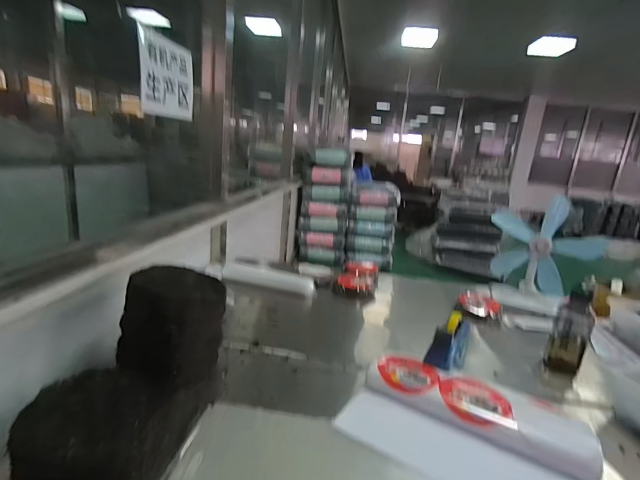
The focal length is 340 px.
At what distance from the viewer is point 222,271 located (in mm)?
1418

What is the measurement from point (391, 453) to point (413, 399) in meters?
0.172

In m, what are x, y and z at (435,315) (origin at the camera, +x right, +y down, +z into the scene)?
(0.542, 0.353, 1.608)

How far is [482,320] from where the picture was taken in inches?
49.95

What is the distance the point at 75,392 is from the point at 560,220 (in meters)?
1.667

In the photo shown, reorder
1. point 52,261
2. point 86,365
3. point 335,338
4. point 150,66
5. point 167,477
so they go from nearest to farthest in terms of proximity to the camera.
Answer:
point 167,477
point 52,261
point 86,365
point 150,66
point 335,338

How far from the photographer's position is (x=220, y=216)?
1.552m

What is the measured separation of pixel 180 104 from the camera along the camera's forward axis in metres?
1.158

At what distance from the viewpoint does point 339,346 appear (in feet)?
4.213

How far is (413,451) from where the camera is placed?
0.823 metres

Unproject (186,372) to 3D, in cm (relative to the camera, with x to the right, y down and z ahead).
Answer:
(-28.2, 28.1, 72.9)

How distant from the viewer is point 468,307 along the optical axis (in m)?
1.275

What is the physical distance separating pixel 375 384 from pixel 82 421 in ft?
1.903

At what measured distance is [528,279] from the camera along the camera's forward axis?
4.893ft

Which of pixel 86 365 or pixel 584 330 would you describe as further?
pixel 584 330

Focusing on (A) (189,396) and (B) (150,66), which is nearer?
(A) (189,396)

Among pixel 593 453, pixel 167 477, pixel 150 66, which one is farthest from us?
pixel 150 66

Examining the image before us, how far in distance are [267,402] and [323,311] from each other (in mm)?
527

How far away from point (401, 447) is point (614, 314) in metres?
1.003

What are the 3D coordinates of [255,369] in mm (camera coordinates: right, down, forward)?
(-165, 330, 872)

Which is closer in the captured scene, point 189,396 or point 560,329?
point 189,396

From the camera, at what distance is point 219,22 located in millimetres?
1357

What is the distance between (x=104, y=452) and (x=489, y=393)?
760 mm
